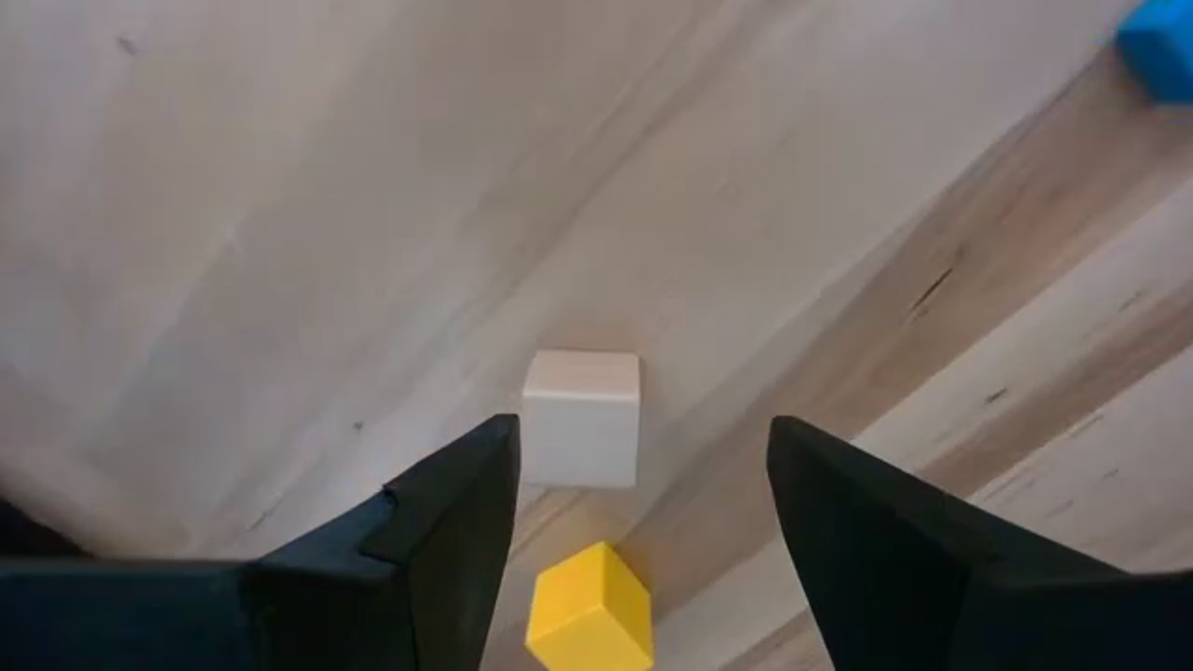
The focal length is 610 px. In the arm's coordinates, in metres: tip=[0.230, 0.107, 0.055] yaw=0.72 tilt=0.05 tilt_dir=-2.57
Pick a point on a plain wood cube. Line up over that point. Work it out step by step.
Plain wood cube: at (580, 420)
Spot straight below the gripper: (647, 325)
Gap right in the image ~ -0.019 m
Gap up in the image ~ -0.018 m
Image right, in the arm's axes = (cos(yaw), sin(yaw)) = (cos(0.72), sin(0.72)) = (0.752, 0.659)
Image up, in the arm's axes = (-sin(yaw), cos(yaw)) = (-0.659, 0.752)
Move = gap right * image right + gap up * image up = -0.019 * (0.752, 0.659) + (-0.018) * (-0.659, 0.752) = (-0.002, -0.026) m
Goal = tip + move = (0.230, 0.107) + (-0.002, -0.026) = (0.228, 0.081) m
Length of the move = sqrt((-0.002)**2 + (-0.026)**2) = 0.026 m
Lined up already (within 0.02 m)? 0.026 >= 0.02, so no
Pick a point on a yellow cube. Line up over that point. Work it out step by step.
Yellow cube: at (591, 606)
Spot straight below the gripper: (647, 325)
Gap right in the image ~ -0.016 m
Gap up in the image ~ -0.079 m
Image right, in the arm's axes = (cos(yaw), sin(yaw)) = (cos(0.72), sin(0.72)) = (0.752, 0.659)
Image up, in the arm's axes = (-sin(yaw), cos(yaw)) = (-0.659, 0.752)
Move = gap right * image right + gap up * image up = -0.016 * (0.752, 0.659) + (-0.079) * (-0.659, 0.752) = (0.040, -0.070) m
Goal = tip + move = (0.230, 0.107) + (0.040, -0.070) = (0.270, 0.037) m
Length of the move = sqrt(0.040**2 + (-0.070)**2) = 0.081 m
Lined up already (within 0.02 m)? 0.081 >= 0.02, so no
